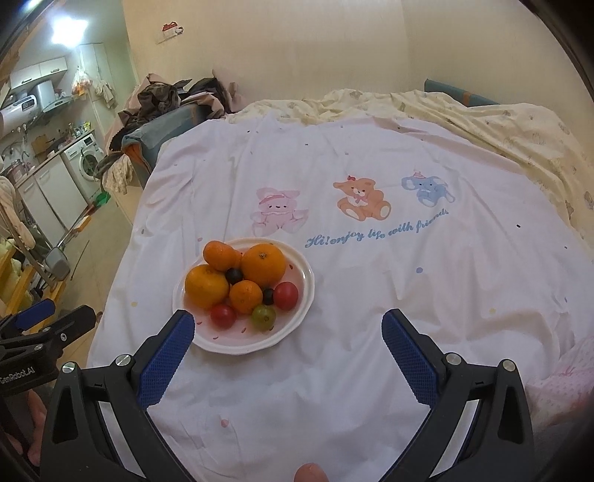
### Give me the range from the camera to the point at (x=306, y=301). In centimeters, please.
27.2 centimeters

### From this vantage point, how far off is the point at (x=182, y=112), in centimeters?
69.7 centimeters

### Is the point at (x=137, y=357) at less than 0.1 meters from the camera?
yes

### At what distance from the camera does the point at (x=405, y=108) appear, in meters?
0.856 meters

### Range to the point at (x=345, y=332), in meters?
0.250 meters

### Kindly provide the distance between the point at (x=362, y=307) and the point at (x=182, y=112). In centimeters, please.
88.0 centimeters

